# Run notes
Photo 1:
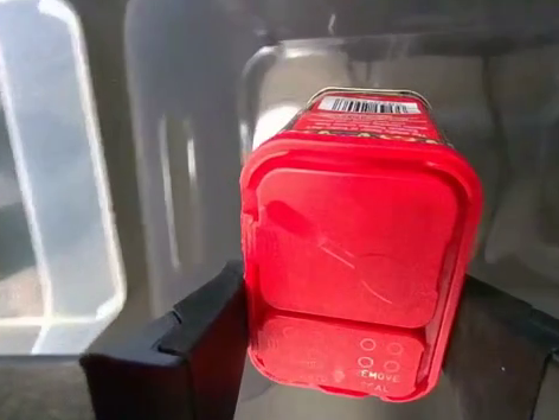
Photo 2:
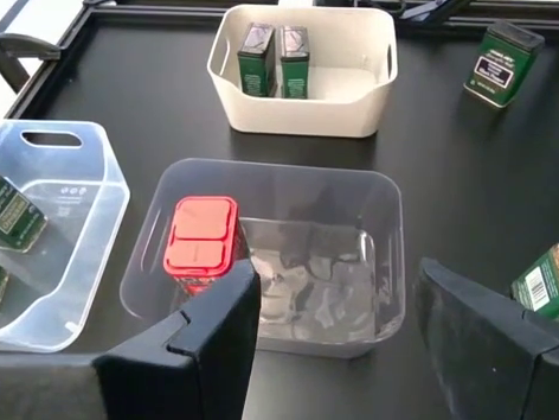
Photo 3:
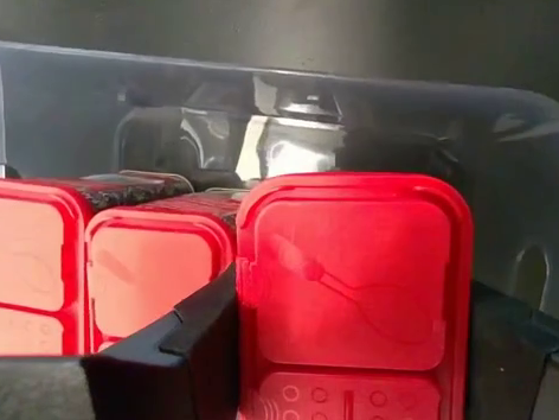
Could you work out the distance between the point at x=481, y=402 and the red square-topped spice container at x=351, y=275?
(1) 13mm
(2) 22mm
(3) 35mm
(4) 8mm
(3)
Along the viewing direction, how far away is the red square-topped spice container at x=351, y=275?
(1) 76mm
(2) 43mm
(1)
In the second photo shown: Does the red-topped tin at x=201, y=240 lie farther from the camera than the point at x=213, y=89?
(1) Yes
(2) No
(2)
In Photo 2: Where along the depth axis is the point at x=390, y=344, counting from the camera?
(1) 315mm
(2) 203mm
(1)
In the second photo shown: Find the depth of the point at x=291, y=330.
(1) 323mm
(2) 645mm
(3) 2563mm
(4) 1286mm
(1)
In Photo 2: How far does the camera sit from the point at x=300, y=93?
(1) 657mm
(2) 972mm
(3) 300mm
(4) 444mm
(4)
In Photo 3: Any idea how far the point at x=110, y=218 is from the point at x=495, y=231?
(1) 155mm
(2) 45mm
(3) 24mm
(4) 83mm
(1)
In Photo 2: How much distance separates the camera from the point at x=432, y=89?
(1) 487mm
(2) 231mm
(1)
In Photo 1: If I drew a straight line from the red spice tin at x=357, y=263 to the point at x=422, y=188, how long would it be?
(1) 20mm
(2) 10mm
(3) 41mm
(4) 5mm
(1)
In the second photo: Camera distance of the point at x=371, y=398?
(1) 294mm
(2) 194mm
(1)
